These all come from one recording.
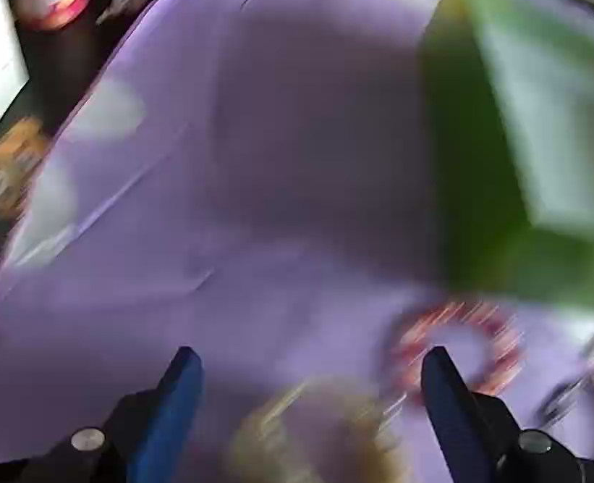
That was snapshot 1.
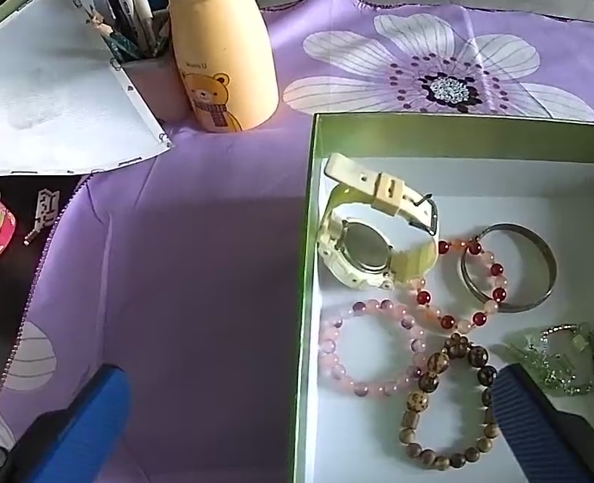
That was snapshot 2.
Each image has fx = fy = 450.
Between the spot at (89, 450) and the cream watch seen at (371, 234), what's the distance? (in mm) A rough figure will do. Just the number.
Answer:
191
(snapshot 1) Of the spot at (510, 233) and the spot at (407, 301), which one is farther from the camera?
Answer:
spot at (407, 301)
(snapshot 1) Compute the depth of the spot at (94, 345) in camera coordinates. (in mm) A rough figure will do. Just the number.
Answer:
161
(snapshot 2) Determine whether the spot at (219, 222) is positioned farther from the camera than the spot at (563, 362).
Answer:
yes
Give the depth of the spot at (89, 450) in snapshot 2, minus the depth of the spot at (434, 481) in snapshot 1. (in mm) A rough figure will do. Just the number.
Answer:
-75
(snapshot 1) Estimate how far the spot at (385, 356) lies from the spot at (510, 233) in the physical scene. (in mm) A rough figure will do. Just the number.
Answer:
73
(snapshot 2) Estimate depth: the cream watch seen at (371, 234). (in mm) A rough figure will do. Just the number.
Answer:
246
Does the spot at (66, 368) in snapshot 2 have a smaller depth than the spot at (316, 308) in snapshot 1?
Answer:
no
